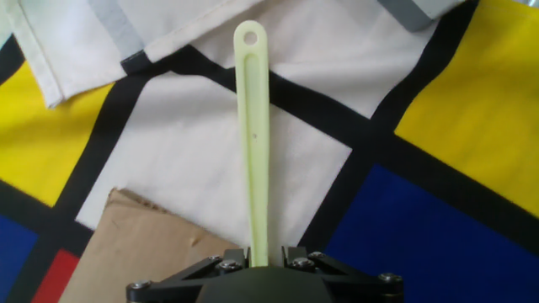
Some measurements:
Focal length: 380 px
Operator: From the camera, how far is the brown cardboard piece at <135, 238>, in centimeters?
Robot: ~29.0 centimetres
